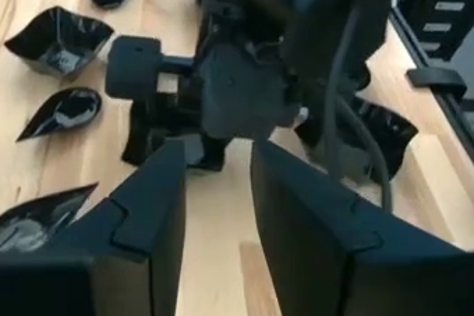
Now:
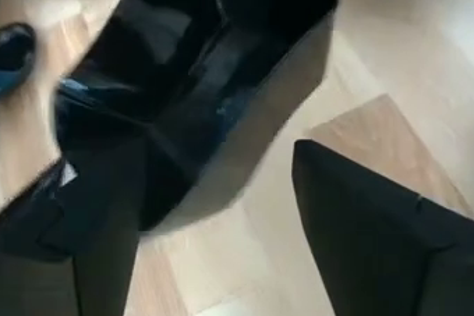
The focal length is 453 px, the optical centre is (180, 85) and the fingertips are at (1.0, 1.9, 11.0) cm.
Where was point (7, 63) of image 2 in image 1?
[71, 112]
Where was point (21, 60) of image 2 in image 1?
[85, 115]
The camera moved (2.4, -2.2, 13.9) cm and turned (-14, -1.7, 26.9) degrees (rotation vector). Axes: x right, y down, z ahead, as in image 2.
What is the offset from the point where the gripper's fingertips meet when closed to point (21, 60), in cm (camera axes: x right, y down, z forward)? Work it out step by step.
In image 1: (85, 115)
Lens distortion: small
Corrected for the turn = (85, 115) rotated by (14, 1.7, -26.9) degrees = (97, 45)
Parallax in x = 97 - 21 = 76 px
Pixels from centre = 97 - 180 = -83 px
Depth = (focal length · move right - pixels from centre · move ahead) / parallax = (453 · 2.4 - (-83) · 13.9) / 76 = (1087.2 - (-1153.7)) / 76 = 2240.9 / 76 = 29.5 cm
Right of the camera = (x - centre x) · depth / focal length = (21 - 180) · 29.5 / 453 = -10.4 cm
Down from the camera = (y - centre y) · depth / focal length = (60 - 85) · 29.5 / 453 = -1.6 cm
Offset = (right, down, depth) - fingertips = (-10.4, -1.6, 29.5) - (1.0, 1.9, 11.0) = (-11.4, -3.5, 18.5) cm
Would closing now pinch that exact spot? no
